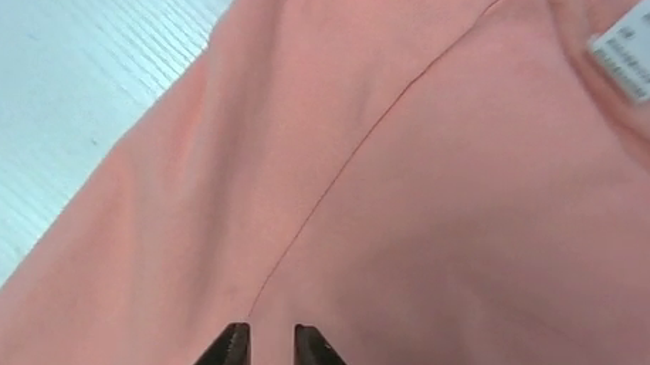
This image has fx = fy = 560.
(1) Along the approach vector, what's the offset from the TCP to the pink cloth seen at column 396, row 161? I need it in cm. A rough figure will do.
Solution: 7
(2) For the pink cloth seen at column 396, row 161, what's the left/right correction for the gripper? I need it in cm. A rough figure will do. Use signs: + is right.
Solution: +4
